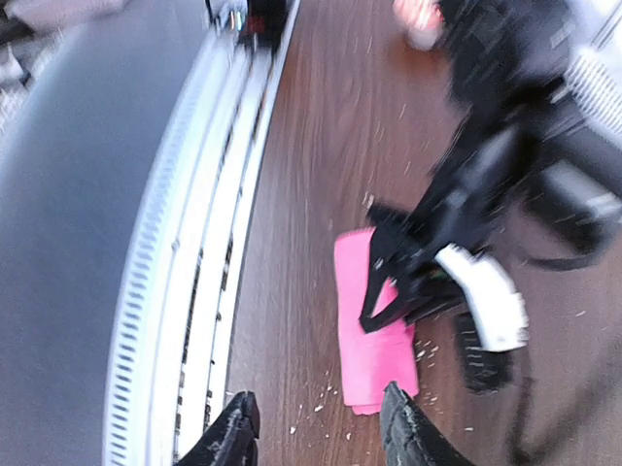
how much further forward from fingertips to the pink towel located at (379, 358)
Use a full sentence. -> The forward offset of the pink towel located at (379, 358) from the gripper's fingertips along the tool axis is 0.134m.
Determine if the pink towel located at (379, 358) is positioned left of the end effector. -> no
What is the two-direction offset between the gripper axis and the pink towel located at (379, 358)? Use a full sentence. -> The alignment correction needed for the pink towel located at (379, 358) in the gripper's own frame is 0.052m to the right and 0.117m down.
